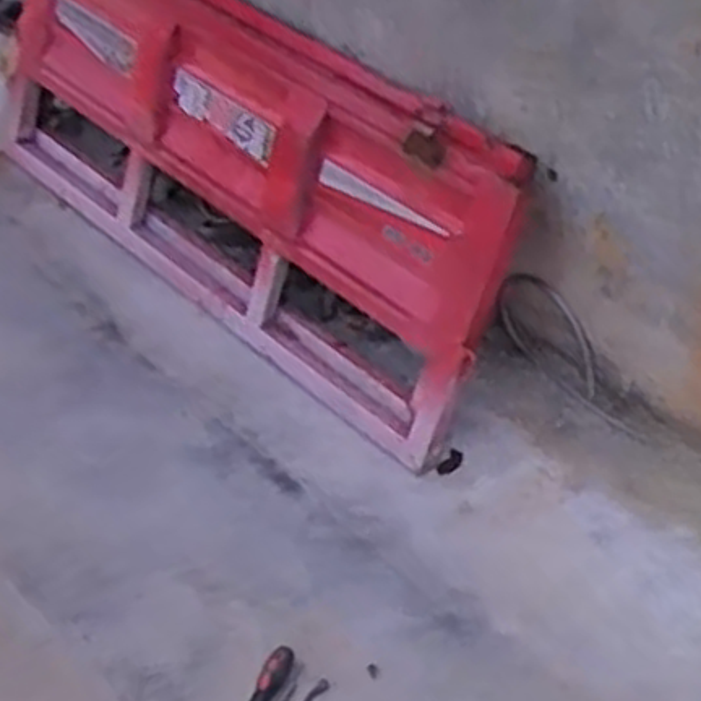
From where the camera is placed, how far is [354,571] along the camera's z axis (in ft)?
5.127

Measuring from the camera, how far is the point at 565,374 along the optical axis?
5.625 ft

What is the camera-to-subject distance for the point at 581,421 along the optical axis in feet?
5.506

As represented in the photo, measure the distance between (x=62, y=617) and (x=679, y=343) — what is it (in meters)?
0.926

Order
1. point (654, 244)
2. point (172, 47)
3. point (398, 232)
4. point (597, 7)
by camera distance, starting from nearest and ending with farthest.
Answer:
point (597, 7), point (654, 244), point (398, 232), point (172, 47)

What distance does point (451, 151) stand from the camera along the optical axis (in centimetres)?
155.8

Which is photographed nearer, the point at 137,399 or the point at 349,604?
the point at 349,604

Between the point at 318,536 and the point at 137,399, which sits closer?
the point at 318,536

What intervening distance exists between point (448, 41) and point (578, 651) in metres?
0.847

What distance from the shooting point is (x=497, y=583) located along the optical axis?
5.043ft

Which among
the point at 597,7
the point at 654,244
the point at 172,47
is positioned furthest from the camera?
the point at 172,47

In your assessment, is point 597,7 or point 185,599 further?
point 185,599

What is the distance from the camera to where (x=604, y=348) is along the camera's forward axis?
5.433 feet

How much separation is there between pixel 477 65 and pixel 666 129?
306 mm

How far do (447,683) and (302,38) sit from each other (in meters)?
0.971

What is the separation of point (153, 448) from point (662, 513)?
76.7 centimetres

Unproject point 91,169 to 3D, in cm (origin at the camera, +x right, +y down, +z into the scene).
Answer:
(-43.8, -30.8, 198.7)

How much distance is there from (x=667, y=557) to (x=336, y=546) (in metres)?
0.474

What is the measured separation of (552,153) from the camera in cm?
151.0

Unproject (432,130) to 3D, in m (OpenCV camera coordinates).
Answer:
(0.117, -0.307, 1.565)

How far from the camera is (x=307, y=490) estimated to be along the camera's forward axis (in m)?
1.658

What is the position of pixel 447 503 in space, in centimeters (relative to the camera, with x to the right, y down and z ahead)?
(14.3, 22.5, 161.9)

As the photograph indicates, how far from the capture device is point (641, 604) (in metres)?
1.490
